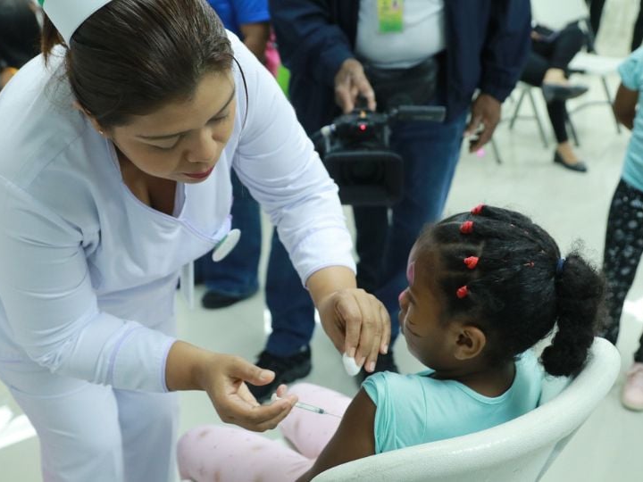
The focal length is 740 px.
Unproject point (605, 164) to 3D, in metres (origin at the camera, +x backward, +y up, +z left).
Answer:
(-3.72, 0.38, -1.42)

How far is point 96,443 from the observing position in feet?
4.07

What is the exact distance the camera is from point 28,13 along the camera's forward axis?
2.38m

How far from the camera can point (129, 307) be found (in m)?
1.26

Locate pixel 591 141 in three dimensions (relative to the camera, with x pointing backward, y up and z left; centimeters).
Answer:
(-401, 54, -145)

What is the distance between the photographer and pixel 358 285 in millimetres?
2376

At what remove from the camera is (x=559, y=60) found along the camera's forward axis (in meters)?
3.68

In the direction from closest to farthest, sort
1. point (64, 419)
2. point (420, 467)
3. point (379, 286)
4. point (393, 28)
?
point (420, 467) < point (64, 419) < point (393, 28) < point (379, 286)

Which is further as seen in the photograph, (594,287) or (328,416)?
(328,416)

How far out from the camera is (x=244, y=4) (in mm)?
2174

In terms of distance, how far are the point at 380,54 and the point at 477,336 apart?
108cm

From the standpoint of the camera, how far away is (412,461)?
0.76 meters

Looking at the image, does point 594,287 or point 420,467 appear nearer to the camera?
point 420,467

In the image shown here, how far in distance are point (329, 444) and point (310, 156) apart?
0.52 metres

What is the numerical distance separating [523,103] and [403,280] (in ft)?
9.30

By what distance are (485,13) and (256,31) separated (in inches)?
27.2

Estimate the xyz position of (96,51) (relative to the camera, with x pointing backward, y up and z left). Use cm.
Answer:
(-81, 21, 25)

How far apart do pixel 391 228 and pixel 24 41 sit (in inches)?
53.2

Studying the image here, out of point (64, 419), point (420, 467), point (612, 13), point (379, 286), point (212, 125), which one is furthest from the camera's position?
point (612, 13)

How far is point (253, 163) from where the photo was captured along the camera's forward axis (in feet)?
4.08

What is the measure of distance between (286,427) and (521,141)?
9.74 feet

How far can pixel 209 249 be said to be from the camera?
1255 millimetres

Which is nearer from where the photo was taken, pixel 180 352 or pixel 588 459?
pixel 180 352
